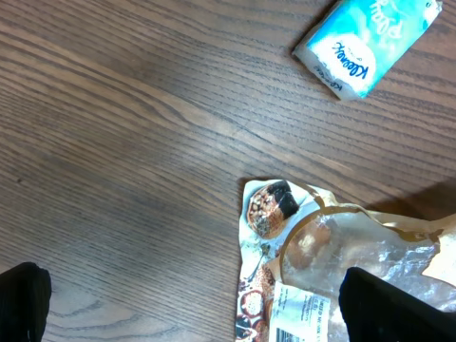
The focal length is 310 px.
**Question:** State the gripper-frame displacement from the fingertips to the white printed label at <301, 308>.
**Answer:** The white printed label at <301, 308> is 3.1 inches to the right, 4.4 inches down and 3.3 inches forward.

